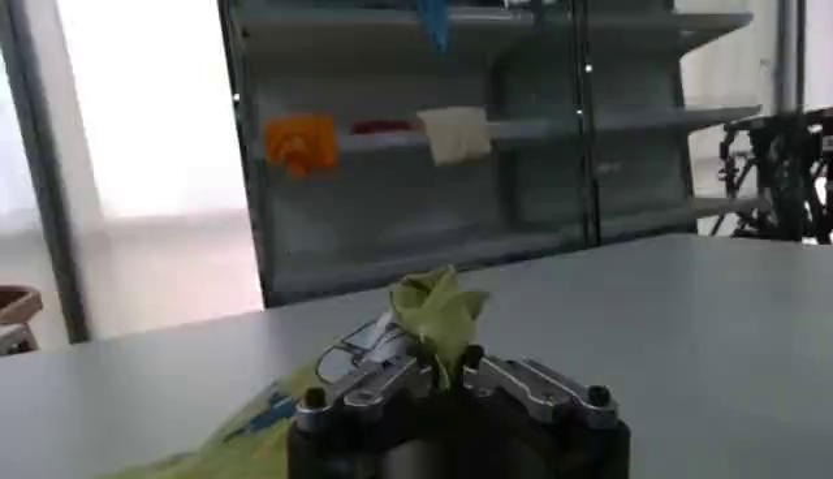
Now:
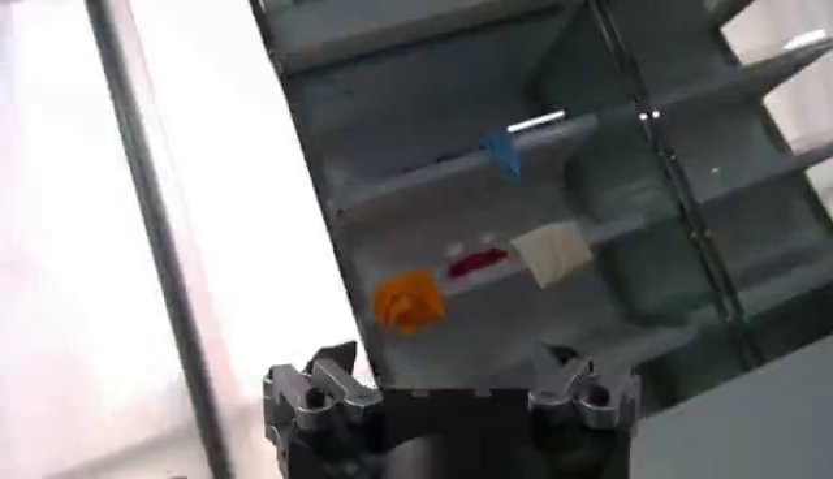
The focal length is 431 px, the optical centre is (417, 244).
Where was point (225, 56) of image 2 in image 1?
out of view
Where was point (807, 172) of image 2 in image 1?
[689, 137]
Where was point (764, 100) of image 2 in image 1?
[682, 59]
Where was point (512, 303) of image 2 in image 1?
[407, 184]
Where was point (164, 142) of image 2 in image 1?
out of view
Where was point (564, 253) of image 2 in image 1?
[466, 138]
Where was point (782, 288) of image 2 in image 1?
[636, 221]
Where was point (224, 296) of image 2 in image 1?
[94, 102]
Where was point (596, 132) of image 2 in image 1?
[531, 34]
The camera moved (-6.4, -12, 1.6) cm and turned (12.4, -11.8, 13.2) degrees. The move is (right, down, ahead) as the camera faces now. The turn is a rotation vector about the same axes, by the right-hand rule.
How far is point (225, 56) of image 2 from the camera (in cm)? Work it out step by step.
In image 1: out of view, so can't triangulate
Estimated depth: about 184.2 cm
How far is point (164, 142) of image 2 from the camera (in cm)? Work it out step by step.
In image 1: out of view, so can't triangulate
Estimated depth: about 177.6 cm
